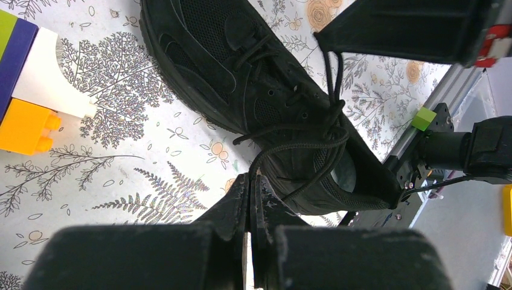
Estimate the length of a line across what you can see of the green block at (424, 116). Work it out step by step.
Actual size ≈ 3.5 cm
Opposite edges: (417, 128), (429, 110)
Apparent size = √((429 − 417)² + (128 − 110)²) = 22 px
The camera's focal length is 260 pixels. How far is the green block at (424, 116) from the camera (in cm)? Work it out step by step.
Distance from the camera = focal length × actual size ÷ apparent size = 260 × 3.5 ÷ 22 = 41.4 cm
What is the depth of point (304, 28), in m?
0.312
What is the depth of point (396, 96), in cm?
41.6
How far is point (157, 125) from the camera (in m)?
0.231
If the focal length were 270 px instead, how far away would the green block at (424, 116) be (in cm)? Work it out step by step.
Distance from the camera = focal length × actual size ÷ apparent size = 270 × 3.5 ÷ 22 = 43.0 cm
